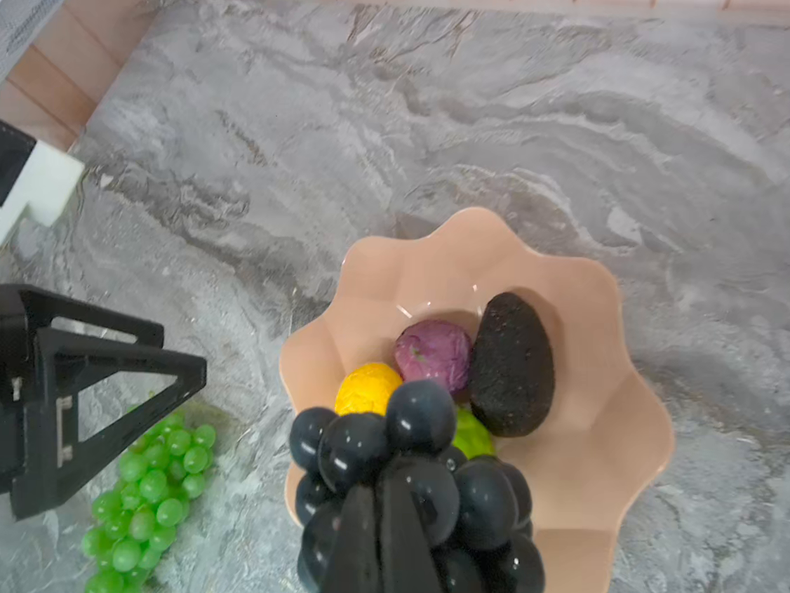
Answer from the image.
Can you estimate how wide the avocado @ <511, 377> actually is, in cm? Approx. 5.3 cm
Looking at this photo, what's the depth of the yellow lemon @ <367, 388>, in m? Approx. 0.325 m
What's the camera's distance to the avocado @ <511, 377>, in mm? Approx. 307 mm
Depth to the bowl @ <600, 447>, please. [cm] Approx. 29.5 cm
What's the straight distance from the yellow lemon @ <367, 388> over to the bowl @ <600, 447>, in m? Approx. 0.152 m
